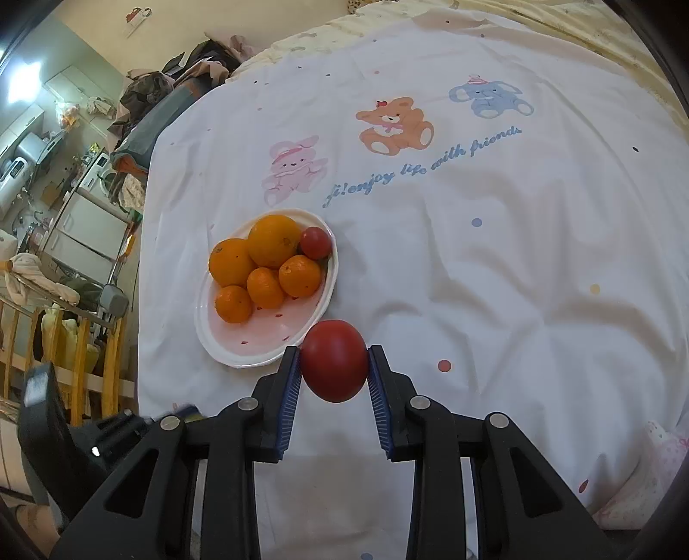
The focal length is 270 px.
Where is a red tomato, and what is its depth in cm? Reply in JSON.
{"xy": [334, 360], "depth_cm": 10.2}
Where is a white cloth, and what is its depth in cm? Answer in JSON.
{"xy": [495, 275], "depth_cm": 19.3}
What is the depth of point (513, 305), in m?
0.18
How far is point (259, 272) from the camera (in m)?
0.27
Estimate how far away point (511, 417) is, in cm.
13.8
